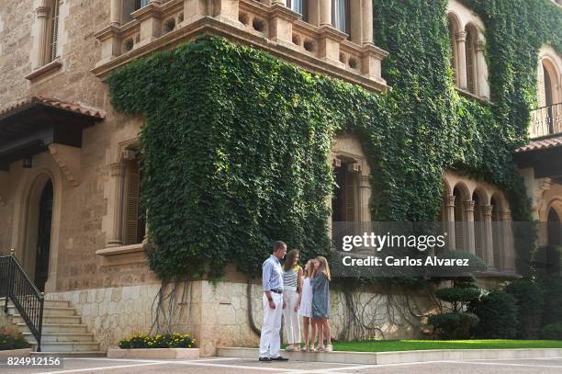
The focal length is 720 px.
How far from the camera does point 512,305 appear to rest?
1762 cm

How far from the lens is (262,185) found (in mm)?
13906

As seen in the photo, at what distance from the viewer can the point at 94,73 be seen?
16.3 meters

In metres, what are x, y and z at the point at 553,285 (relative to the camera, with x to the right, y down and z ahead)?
(7.40, 2.67, 19.61)

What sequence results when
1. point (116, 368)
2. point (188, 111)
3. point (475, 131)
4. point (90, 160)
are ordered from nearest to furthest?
point (116, 368)
point (188, 111)
point (90, 160)
point (475, 131)

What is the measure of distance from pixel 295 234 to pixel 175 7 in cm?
522

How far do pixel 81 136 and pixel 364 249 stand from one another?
6915 mm

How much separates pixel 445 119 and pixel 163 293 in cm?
971

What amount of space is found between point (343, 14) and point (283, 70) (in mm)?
3949

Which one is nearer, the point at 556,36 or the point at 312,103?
the point at 312,103

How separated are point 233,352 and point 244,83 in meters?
5.17

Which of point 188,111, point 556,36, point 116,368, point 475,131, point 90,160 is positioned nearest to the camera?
point 116,368

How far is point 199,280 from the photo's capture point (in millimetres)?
13039

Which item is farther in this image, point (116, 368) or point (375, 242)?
point (375, 242)

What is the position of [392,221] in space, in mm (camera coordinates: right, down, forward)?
(2624, 799, 16969)

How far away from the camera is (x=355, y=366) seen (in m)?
9.97

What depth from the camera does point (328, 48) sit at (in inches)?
636

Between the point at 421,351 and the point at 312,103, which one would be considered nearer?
the point at 421,351

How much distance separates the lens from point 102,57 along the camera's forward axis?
1623 centimetres

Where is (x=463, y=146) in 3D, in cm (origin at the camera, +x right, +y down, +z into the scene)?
(504, -112, 1997)

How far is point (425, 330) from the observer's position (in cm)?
1719

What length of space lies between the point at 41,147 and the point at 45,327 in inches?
184

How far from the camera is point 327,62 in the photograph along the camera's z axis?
1598 cm
